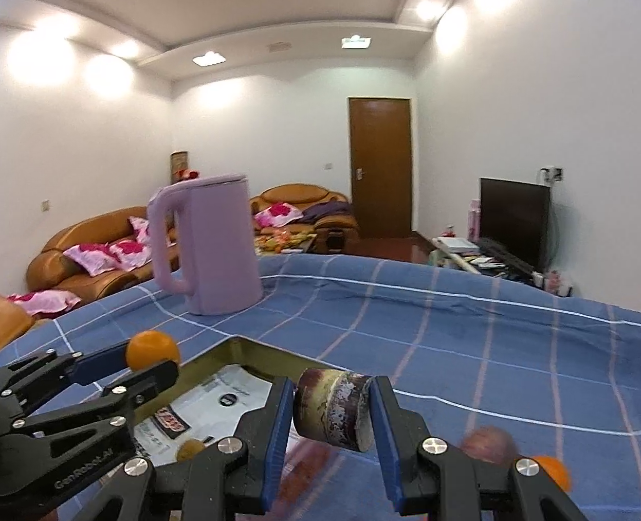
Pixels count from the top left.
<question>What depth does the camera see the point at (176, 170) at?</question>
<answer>~166.6 inches</answer>
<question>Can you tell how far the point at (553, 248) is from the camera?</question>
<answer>~53.5 inches</answer>
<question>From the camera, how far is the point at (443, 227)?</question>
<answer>~130.3 inches</answer>
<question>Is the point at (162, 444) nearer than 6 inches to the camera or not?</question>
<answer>nope</answer>
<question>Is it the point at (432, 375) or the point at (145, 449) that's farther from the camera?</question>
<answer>the point at (432, 375)</answer>
